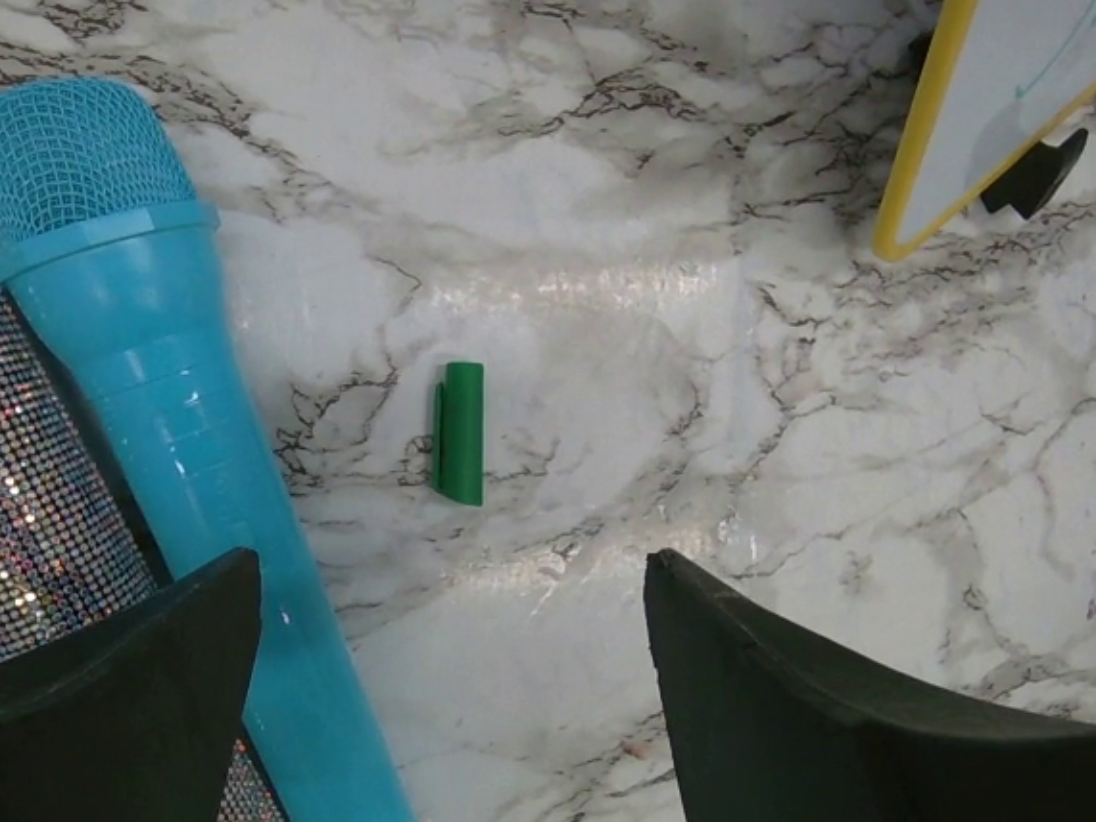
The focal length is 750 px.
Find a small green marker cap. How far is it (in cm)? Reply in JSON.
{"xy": [457, 456], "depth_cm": 21.9}
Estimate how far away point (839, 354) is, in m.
0.265
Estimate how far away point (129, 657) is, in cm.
8.9
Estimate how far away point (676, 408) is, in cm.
24.9
